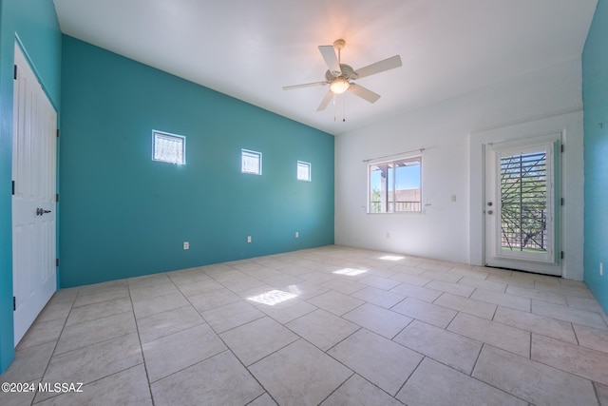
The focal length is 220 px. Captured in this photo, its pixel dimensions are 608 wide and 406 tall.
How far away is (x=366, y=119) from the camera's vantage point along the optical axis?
5.20m

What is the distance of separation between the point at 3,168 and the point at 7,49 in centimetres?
78

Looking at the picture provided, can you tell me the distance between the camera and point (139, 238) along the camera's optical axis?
3.25m

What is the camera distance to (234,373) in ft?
4.49

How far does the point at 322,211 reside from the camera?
6.00 meters

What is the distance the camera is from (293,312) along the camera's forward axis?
217cm

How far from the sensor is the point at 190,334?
179 cm

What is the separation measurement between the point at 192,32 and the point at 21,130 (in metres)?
1.98

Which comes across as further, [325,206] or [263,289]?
[325,206]

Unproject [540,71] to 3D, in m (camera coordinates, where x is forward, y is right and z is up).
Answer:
(3.32, 3.57, 1.98)

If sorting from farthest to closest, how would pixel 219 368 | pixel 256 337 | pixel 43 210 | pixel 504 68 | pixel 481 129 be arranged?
1. pixel 481 129
2. pixel 504 68
3. pixel 43 210
4. pixel 256 337
5. pixel 219 368

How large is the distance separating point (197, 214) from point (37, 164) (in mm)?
1949

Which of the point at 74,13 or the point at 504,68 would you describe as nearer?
the point at 74,13

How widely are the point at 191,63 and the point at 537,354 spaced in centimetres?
487

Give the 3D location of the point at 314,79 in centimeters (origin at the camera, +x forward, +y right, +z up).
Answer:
(357, 18, 201)

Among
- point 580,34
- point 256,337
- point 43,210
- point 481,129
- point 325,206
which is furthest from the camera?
point 325,206

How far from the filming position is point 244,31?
264 centimetres

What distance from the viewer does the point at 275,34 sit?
8.75 feet

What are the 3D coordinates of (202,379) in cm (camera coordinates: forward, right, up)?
(131, -61, -106)

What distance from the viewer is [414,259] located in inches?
174

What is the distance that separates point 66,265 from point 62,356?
1.81 metres

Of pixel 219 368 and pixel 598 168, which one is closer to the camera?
pixel 219 368

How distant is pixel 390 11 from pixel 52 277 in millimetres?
4757
